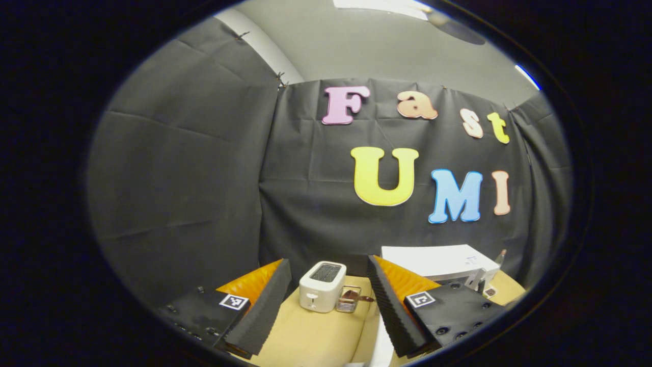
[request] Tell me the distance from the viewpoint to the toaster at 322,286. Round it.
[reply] Around 45 cm
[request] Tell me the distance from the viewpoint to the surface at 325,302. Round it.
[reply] Around 43 cm
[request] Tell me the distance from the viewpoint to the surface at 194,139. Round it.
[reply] Around 45 cm
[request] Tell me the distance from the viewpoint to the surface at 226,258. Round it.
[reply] Around 60 cm
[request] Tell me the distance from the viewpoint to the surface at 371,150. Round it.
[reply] Around 82 cm
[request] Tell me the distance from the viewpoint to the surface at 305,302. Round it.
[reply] Around 44 cm
